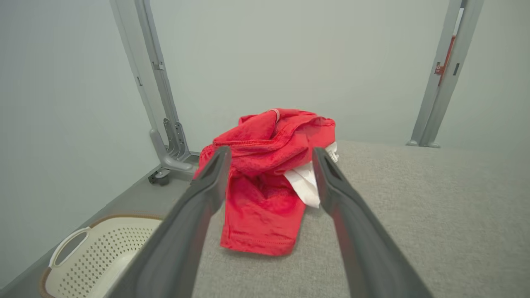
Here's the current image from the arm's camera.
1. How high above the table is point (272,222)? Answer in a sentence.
Its height is 1.1 in.
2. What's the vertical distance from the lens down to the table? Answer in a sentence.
The camera is at 9.1 in.
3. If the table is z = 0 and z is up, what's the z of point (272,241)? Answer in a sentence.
Its height is 0.8 in.
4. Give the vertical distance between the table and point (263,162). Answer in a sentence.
Its height is 3.5 in.
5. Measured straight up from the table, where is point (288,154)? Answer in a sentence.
Its height is 3.5 in.
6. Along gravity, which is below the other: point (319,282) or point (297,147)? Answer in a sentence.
It's point (319,282).
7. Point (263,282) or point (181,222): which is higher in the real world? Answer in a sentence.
It's point (181,222).
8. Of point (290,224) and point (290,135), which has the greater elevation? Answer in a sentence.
It's point (290,135).
